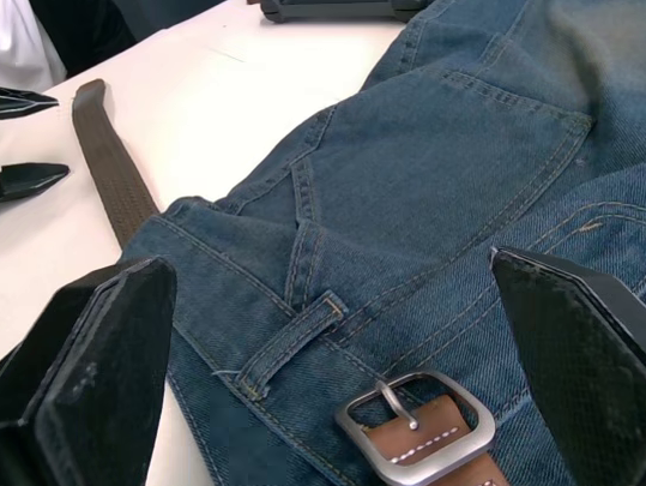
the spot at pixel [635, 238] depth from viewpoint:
18.9 cm
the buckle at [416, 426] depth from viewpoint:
14.5 cm
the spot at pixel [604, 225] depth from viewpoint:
19.7 cm
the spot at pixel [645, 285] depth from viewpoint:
17.7 cm
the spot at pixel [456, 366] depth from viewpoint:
16.9 cm
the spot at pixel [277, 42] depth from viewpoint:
46.4 cm
